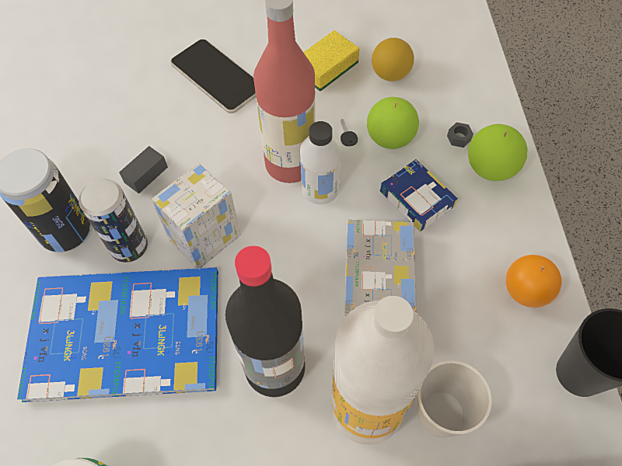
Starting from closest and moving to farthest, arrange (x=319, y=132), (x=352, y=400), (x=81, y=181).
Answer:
(x=352, y=400), (x=319, y=132), (x=81, y=181)

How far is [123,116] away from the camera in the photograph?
980 mm

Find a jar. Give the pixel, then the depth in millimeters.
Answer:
(43, 199), 757 millimeters

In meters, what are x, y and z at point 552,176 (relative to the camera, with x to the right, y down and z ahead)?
(0.661, -0.154, 1.710)

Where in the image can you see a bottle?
[379, 368]

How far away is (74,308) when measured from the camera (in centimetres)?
81.1

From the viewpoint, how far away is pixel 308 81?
0.757 meters

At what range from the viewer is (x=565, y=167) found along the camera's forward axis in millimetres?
1725

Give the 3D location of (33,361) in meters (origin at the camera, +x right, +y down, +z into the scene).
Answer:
(-0.345, 0.160, 0.777)

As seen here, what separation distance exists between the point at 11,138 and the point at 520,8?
1.662 meters

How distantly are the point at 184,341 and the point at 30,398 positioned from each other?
193mm

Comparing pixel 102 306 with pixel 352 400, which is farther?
pixel 102 306

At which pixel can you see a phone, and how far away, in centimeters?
[215, 75], 100.8 centimeters

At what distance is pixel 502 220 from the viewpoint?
34.76 inches

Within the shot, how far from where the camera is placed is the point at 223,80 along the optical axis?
100.3 centimetres

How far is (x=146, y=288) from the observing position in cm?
82.3

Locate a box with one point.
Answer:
(197, 215)

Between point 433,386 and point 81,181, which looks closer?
point 433,386

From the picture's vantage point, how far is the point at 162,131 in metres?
0.965

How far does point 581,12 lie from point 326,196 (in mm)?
1557

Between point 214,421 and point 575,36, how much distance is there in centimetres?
175.1
